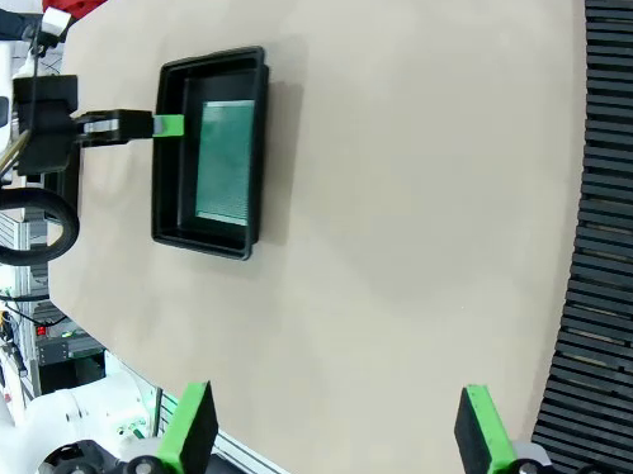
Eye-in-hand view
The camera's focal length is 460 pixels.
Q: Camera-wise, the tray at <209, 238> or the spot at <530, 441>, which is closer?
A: The spot at <530, 441>
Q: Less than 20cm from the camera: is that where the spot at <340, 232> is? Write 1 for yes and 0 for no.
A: 0
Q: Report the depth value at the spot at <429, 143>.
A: 31.9cm
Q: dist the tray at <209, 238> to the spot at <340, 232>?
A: 15.6cm
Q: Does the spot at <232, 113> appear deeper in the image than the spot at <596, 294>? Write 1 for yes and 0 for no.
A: 1
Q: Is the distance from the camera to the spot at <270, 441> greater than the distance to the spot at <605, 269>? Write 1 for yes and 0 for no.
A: 1
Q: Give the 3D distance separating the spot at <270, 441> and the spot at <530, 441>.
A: 27.0cm
